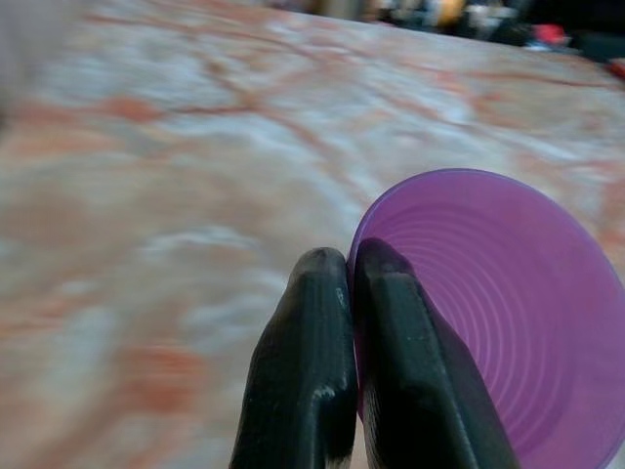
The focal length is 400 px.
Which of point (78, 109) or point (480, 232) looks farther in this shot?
point (78, 109)

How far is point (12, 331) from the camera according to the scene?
213mm

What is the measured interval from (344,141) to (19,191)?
0.911ft

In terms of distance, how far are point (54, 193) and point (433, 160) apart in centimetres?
33.8

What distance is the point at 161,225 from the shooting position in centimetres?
28.3

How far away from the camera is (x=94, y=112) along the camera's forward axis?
0.36 metres

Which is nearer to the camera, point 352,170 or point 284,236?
point 284,236

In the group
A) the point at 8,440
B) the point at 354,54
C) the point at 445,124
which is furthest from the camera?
the point at 354,54

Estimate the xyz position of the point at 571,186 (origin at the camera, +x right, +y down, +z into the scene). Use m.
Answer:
(0.278, -0.052, 0.430)

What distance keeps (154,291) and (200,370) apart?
0.06 meters

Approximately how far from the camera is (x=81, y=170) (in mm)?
309

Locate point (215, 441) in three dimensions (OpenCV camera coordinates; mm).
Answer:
(-50, 103, 195)

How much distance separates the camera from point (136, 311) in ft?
0.77

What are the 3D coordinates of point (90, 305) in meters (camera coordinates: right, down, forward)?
(-0.134, 0.042, 0.232)

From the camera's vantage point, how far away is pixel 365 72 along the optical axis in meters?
0.53

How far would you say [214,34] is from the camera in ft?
1.75

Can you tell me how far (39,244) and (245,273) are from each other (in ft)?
0.44

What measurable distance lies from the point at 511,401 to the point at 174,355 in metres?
0.17

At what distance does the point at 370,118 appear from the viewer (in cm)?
44.4

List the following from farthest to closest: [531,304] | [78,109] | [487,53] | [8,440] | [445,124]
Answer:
[487,53] → [445,124] → [78,109] → [8,440] → [531,304]

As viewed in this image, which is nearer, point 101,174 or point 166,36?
point 101,174

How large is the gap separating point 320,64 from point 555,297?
18.65 inches

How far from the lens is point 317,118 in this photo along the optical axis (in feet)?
1.39
